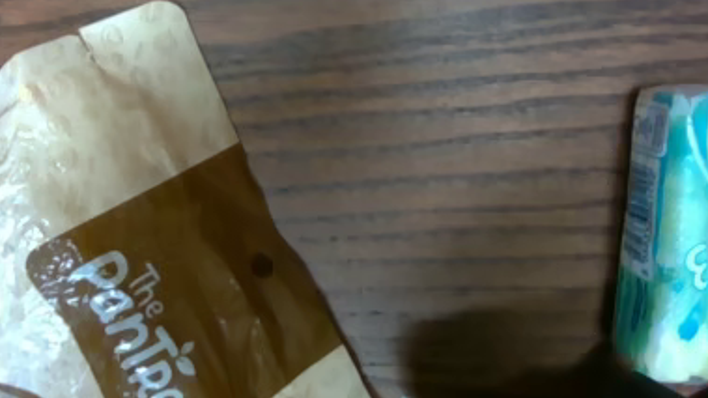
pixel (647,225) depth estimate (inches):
6.3
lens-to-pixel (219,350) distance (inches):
6.3
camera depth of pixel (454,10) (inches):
6.4
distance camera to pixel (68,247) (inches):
5.6
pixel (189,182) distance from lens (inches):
6.2
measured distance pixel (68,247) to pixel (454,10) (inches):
4.6
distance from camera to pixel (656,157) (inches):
6.1
